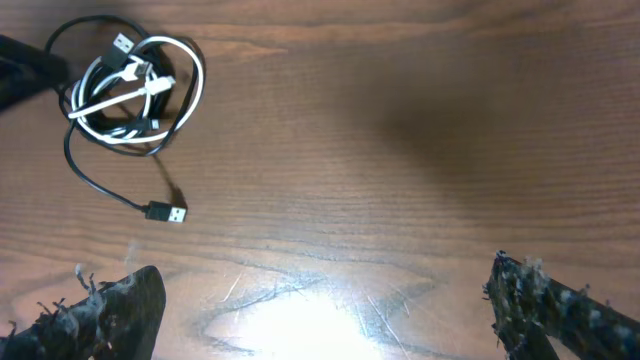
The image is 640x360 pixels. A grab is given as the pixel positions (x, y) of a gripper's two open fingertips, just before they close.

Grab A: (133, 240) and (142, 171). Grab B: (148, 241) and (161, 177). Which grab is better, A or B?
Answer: B

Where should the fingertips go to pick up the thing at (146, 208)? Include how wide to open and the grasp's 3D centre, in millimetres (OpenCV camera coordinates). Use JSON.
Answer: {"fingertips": [[157, 232], [165, 188]], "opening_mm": 37, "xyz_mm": [-129, 26, 267]}

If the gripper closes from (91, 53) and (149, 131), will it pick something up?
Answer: Yes

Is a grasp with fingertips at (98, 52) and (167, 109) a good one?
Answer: Yes

